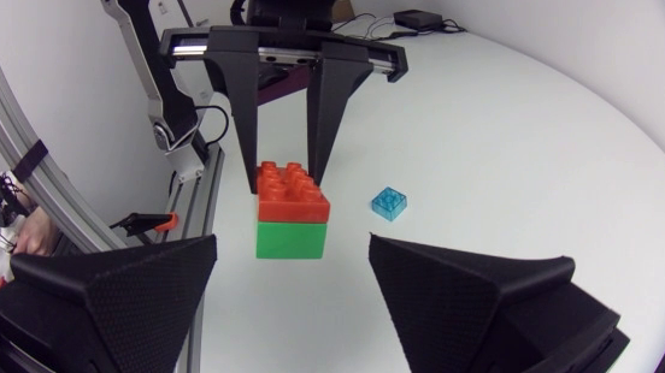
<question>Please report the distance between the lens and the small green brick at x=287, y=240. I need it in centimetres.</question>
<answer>12.0 cm, roughly.</answer>
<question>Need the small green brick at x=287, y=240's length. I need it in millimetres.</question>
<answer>Looks like 31 mm.</answer>
